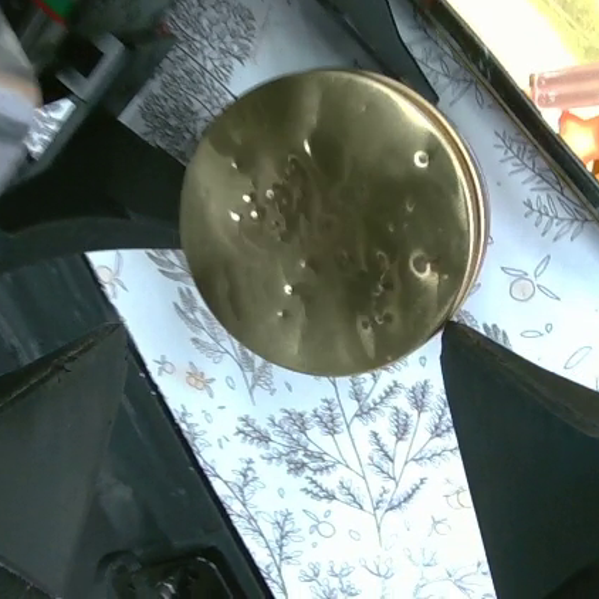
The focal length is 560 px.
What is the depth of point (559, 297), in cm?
20.9
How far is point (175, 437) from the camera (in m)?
0.277
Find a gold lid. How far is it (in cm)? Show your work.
Pixel: (334, 209)
Edges: (223, 112), (438, 327)
Span in pixels = √((438 − 223)² + (327 − 112)²) = 304 px
Actual span ≈ 8.0 cm
Depth = focal length × actual span / span in pixels = 560 × 8.0 / 304 = 14.7 cm
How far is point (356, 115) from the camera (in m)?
0.140
